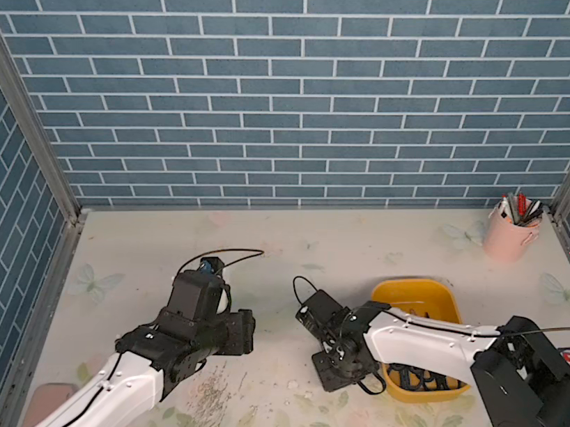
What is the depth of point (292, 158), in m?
1.155
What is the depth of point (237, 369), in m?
0.968
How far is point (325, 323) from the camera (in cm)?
77.5
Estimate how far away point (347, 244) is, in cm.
117.3
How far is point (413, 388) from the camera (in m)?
0.933
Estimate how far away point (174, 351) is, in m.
0.594
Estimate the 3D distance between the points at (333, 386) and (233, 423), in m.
0.194
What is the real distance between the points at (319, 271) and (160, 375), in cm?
59.1
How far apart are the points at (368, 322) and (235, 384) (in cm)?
36.5
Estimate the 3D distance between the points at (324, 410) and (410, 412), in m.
0.153
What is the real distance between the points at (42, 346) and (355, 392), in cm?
61.6
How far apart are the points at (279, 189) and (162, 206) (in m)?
0.299
